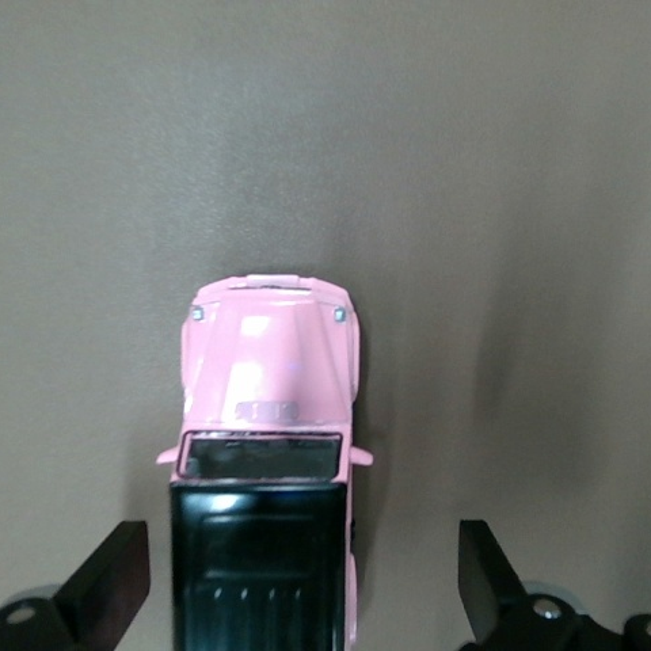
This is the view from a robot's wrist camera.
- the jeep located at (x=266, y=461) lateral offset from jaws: left 0.3 inches
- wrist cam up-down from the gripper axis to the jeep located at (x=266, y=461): up 1.2 inches
